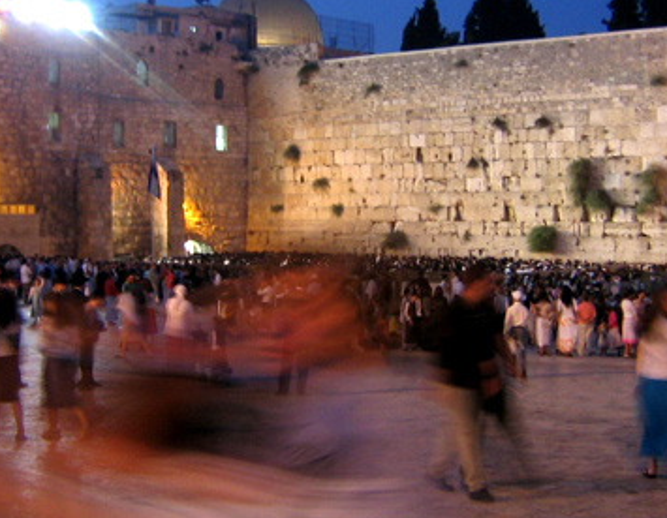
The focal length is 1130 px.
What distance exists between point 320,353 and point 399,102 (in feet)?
72.0

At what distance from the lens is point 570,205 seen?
943 inches

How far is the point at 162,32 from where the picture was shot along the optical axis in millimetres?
32503

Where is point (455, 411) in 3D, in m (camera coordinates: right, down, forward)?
(0.60, 0.75, 5.56)

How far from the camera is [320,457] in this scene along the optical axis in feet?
14.3

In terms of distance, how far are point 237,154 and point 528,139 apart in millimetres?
9179

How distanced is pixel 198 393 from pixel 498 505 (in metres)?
1.61

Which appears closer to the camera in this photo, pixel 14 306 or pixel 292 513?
pixel 292 513

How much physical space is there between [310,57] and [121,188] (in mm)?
5987

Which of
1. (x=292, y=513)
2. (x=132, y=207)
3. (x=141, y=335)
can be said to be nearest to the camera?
(x=292, y=513)

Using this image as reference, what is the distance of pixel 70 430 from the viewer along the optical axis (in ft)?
25.1

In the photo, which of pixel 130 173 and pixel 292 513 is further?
pixel 130 173

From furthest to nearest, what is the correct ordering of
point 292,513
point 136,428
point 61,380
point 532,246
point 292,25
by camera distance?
point 292,25 > point 532,246 > point 61,380 > point 136,428 > point 292,513

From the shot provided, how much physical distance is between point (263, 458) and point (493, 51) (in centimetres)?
2188

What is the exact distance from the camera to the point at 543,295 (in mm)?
14184

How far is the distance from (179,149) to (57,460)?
24.3 metres

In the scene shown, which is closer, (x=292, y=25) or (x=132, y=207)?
(x=132, y=207)

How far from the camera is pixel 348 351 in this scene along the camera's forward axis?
5554 mm

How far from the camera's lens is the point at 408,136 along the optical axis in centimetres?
2665

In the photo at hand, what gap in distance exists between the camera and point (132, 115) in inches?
1184

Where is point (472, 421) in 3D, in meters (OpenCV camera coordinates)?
(0.69, 0.80, 5.56)

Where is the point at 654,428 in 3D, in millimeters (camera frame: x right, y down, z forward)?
(1695, 897, 5915)

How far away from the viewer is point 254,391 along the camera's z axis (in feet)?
16.7
